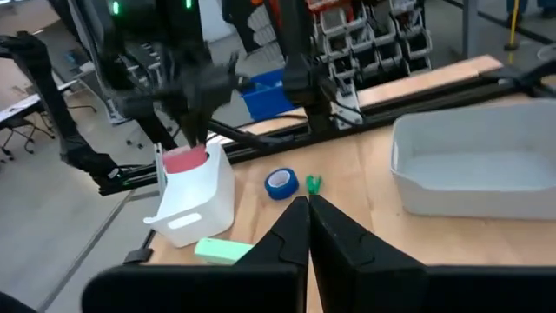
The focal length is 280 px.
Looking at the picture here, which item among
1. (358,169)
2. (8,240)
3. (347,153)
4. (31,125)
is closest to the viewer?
(358,169)

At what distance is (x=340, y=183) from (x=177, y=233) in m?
0.294

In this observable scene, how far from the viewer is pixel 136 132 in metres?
3.687

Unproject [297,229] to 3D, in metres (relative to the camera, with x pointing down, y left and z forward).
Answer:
(0.019, -0.005, 0.075)

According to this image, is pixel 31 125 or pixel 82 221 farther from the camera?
pixel 31 125

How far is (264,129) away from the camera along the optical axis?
28.81 inches

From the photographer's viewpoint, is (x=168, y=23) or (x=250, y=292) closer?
(x=250, y=292)

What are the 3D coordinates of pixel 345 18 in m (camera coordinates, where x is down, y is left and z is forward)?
(-0.989, -0.467, 1.983)

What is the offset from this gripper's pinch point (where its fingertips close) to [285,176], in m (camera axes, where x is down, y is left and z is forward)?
(0.014, 0.000, 0.406)

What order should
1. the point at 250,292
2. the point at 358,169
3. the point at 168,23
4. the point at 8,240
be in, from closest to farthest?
the point at 250,292
the point at 168,23
the point at 358,169
the point at 8,240

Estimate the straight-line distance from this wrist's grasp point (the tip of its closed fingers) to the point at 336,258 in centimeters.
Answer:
4.1

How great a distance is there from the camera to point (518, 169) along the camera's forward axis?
0.376 metres

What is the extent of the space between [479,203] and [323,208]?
12.94 inches

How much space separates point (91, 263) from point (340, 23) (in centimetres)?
248.6

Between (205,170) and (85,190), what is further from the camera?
(85,190)

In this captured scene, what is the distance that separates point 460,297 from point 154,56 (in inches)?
14.13

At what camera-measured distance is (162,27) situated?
0.315 m

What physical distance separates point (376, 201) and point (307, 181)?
0.401ft

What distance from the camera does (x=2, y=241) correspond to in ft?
9.229

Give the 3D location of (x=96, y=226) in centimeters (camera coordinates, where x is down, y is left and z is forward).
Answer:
(58.3, 156.4, 239.0)

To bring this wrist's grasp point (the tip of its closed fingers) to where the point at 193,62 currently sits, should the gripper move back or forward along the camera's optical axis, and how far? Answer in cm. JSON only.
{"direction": "forward", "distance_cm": 23.3}

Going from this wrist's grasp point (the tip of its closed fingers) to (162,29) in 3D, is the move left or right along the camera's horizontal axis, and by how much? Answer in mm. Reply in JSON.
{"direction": "left", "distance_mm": 142}

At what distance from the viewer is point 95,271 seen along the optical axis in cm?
191.9

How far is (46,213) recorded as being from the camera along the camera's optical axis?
297.5 cm

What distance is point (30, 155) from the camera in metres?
5.121

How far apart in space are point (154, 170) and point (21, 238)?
3031mm

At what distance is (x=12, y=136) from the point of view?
17.219ft
